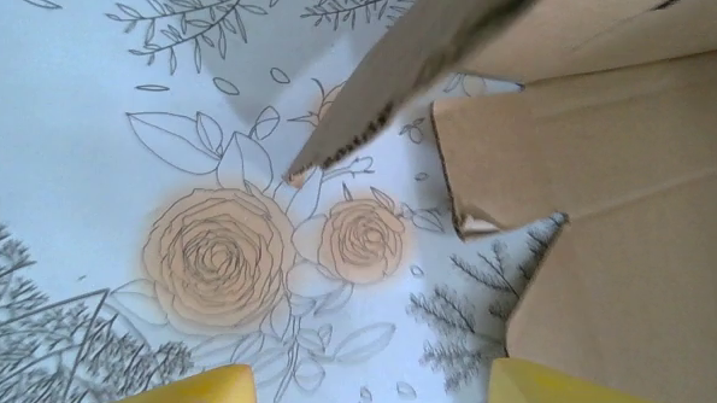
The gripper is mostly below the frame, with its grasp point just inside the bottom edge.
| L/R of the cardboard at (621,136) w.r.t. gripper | Right. |
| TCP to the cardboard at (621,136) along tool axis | 4.1 in. |
